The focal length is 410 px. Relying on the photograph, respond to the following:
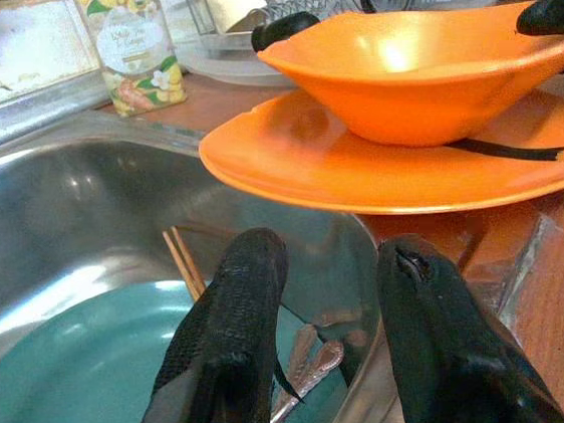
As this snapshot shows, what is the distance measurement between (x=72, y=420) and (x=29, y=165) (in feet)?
0.731

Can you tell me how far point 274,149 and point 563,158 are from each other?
0.512ft

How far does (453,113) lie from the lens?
19.5 cm

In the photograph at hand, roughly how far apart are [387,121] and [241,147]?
0.087 metres

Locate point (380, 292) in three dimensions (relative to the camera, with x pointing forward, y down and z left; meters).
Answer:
(0.096, 0.019, -0.024)

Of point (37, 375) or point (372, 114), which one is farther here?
point (37, 375)

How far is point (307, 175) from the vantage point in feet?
0.731

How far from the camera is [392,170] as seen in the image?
0.723ft

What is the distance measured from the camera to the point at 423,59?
0.309 m

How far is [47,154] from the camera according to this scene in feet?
1.209

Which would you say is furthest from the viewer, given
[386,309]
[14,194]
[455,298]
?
[14,194]

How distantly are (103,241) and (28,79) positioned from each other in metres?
0.198

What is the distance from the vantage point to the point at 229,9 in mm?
491

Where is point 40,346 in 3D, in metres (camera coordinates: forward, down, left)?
(0.282, 0.093, 0.167)

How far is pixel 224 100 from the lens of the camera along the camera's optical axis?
415 millimetres

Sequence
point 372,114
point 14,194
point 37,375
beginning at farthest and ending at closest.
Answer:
point 14,194 > point 37,375 > point 372,114

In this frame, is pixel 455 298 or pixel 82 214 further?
pixel 82 214

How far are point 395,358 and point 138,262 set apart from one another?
1.185 ft

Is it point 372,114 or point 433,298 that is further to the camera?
point 372,114

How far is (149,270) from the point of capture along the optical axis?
40.0 cm

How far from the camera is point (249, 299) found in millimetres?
71

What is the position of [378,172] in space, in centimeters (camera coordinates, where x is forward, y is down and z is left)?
(22.1, -2.1, -5.3)
